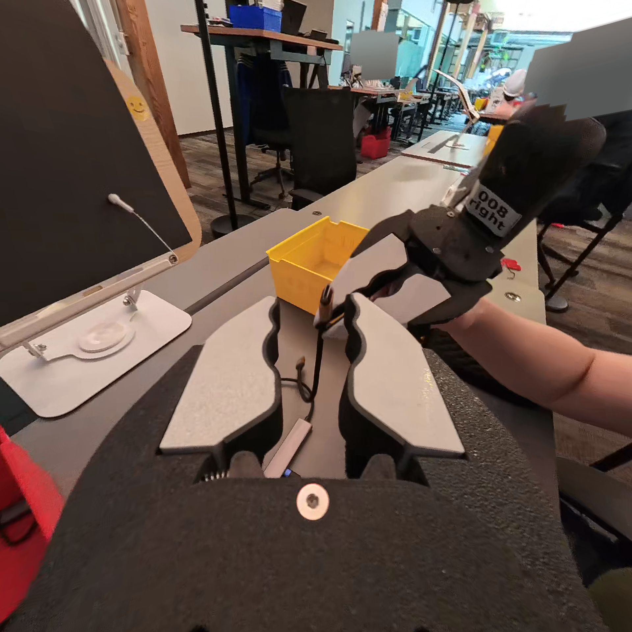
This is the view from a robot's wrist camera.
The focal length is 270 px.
The spot at x=298, y=224 has a depth from the camera of 31.1 inches.
The segment joining the grey table seen at x=386, y=191 and the black board seen at x=78, y=171 has a length of 44.3 inches.
Measured from the camera, the farther of the white stand seen at x=102, y=345 and the black board seen at x=78, y=171 is the white stand.
Comparing the grey table seen at x=386, y=191 with the silver hub seen at x=287, y=444, the object at greater depth is the grey table.
